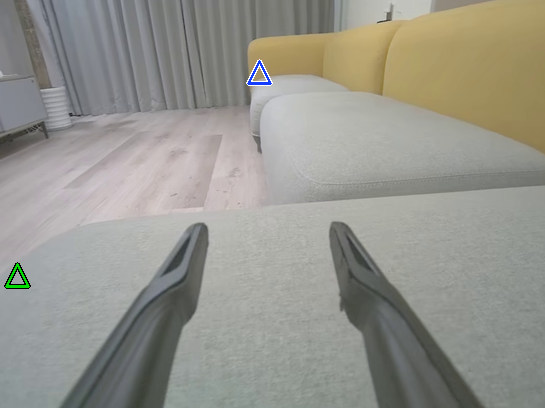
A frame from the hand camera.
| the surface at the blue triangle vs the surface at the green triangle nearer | surface at the green triangle |
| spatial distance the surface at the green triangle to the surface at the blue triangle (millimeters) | 2783 |
